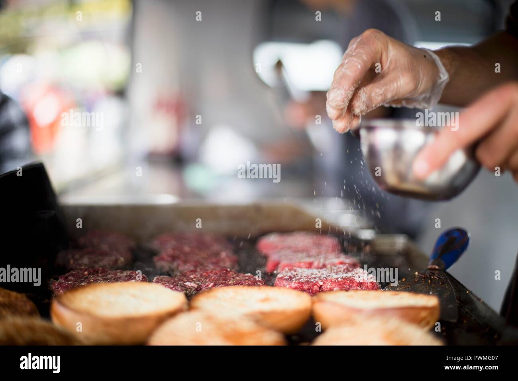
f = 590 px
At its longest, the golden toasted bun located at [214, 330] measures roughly 110 mm.
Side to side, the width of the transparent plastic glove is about 87 mm.
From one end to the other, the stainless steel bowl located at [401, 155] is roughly 130 mm.
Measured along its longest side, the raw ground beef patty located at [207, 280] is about 114 mm.
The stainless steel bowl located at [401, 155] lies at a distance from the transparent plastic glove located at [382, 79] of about 91 mm.
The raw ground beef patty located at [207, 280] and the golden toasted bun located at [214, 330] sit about 117 mm from each other.
